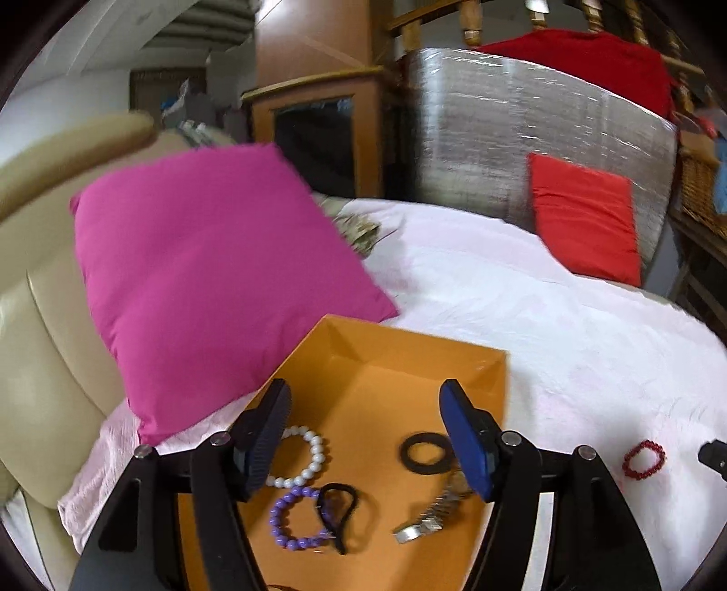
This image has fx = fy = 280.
<question>Tell me the distance from the viewpoint to pixel (547, 439). (in meters)</question>
<answer>Looks like 0.216 meters.</answer>
<question>Who's closer to the camera, pixel (480, 232) or pixel (493, 316)?</question>
<answer>The closer one is pixel (493, 316).</answer>
<question>What is the distance between pixel (493, 316) and pixel (432, 299), measured point to point in meters?</question>
<answer>Estimated: 0.111 meters.</answer>
<question>Given pixel (432, 299) and pixel (328, 226), return the one farther from the camera.</question>
<answer>It's pixel (432, 299).</answer>
<question>Tell me the distance between pixel (534, 452) and pixel (130, 222). (in meters)</question>
<answer>The distance is about 0.371 meters.</answer>
<question>the depth at pixel (534, 452) in meters?</question>
<answer>About 0.064 meters from the camera.</answer>
<question>How far back from the lens is pixel (130, 222) in meters?</question>
<answer>I'd say 0.217 meters.</answer>
